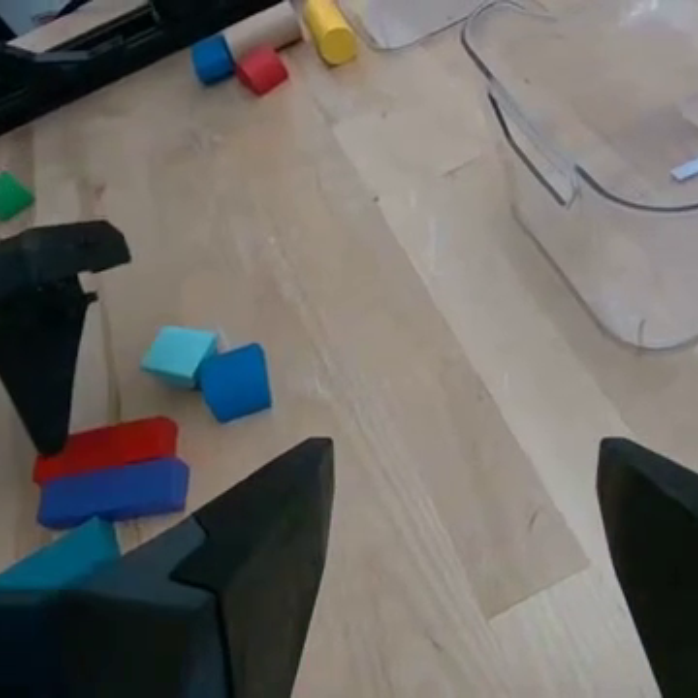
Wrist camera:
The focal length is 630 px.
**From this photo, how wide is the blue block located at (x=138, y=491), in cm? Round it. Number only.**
3

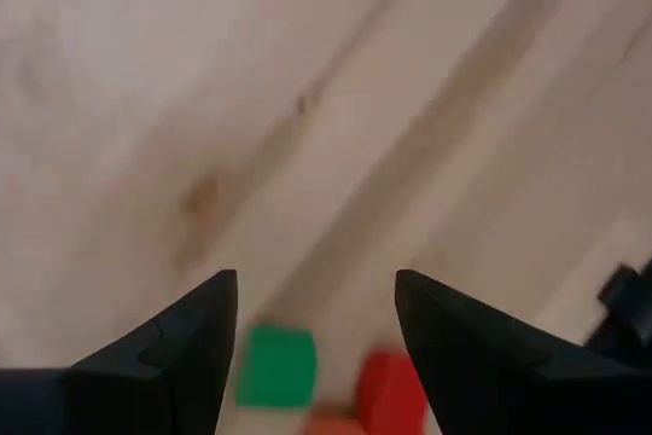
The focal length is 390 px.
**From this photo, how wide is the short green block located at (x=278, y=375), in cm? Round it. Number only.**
3

